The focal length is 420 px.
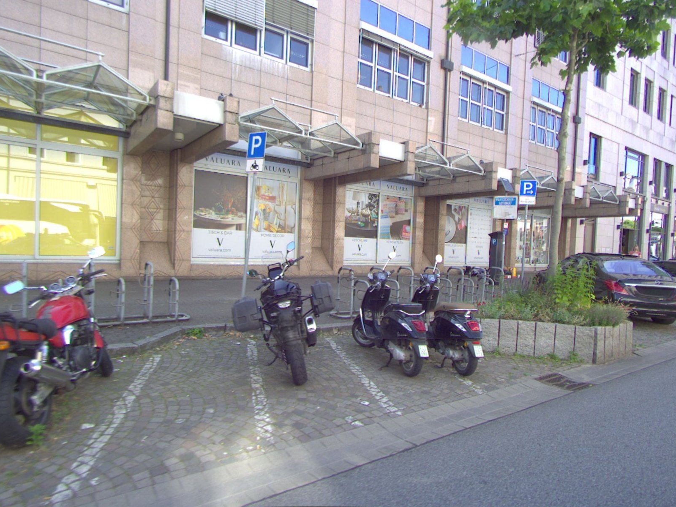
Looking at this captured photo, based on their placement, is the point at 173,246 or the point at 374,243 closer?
the point at 173,246

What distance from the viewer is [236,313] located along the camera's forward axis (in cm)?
421

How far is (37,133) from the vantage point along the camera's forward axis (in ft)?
31.8

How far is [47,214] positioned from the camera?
1007 cm

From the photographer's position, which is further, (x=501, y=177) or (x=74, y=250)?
(x=501, y=177)

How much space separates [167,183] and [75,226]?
2.58m

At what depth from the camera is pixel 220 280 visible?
11.0 meters

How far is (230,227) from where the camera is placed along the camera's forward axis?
490 inches

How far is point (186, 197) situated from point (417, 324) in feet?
27.9

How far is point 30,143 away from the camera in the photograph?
934 centimetres

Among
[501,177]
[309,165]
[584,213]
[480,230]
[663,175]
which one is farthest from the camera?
[663,175]

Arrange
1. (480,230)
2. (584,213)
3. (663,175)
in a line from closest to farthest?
(480,230)
(584,213)
(663,175)

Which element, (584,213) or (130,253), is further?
(584,213)

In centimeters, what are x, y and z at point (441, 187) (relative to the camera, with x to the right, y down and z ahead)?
(385, -237, 1583)

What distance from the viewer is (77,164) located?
10415 millimetres

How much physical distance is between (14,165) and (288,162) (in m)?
7.33

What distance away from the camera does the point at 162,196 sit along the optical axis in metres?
11.7

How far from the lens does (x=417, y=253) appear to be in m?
17.1

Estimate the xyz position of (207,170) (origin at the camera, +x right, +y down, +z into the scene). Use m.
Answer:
(-3.80, -2.32, 11.95)

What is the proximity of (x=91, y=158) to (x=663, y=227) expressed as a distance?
1554 inches

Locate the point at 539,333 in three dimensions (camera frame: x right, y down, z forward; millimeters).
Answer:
(2994, 1153, 6368)

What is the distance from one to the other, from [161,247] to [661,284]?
1216 cm

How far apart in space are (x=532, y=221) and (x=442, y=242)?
836 centimetres
